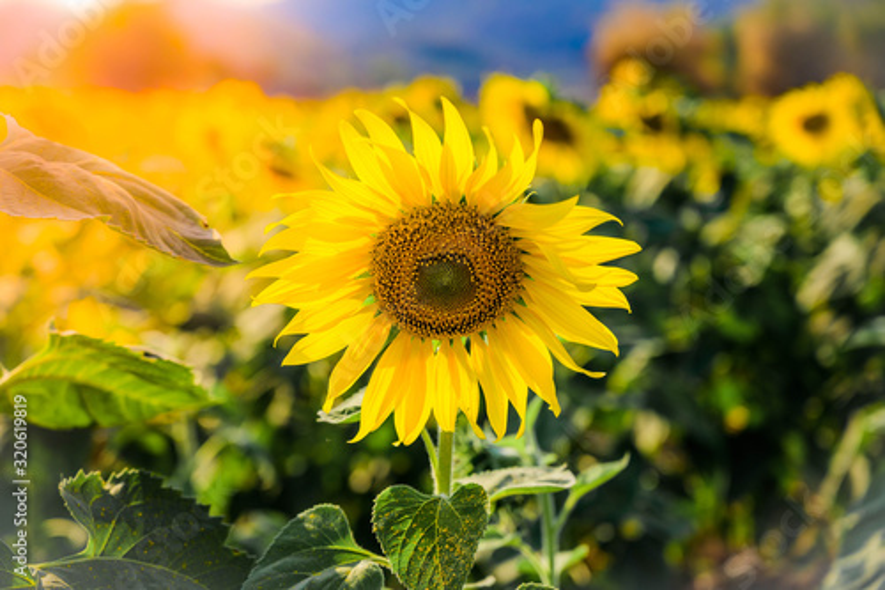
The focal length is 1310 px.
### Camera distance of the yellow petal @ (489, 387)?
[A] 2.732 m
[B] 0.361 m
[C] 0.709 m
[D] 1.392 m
C

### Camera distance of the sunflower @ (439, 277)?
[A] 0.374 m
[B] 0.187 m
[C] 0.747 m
C

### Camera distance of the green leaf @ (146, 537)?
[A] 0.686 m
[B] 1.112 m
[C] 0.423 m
A

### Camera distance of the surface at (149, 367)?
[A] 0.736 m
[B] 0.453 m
A

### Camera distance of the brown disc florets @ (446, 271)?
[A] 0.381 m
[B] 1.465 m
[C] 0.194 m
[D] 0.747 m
D

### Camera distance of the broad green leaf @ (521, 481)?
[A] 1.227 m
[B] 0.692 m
B

